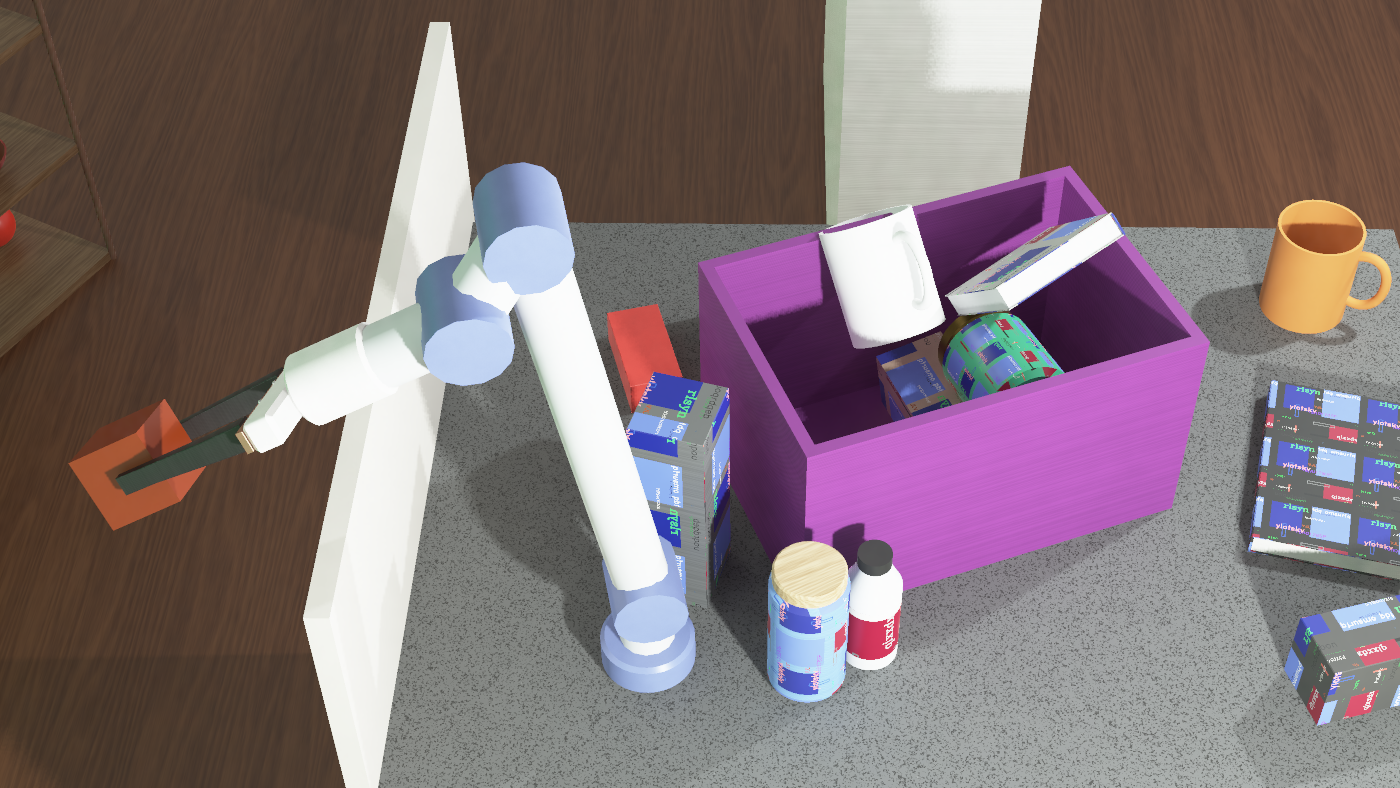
Query: What's the distance to point <1276, 446> from the camera position?
Result: Looking through the camera, point <1276, 446> is about 1.94 meters away.
Query: Which of the bottle at <873, 607> and the mug at <1313, 278> is the camera farther from?
Result: Given the bottle at <873, 607> and the mug at <1313, 278>, the farther one from the lens is the mug.
Query: How much farther away does point <741, 29> sit than the jar at <808, 621>?
Result: The camera's distance to point <741, 29> is greater than its distance to the jar at <808, 621> by 2.14 meters.
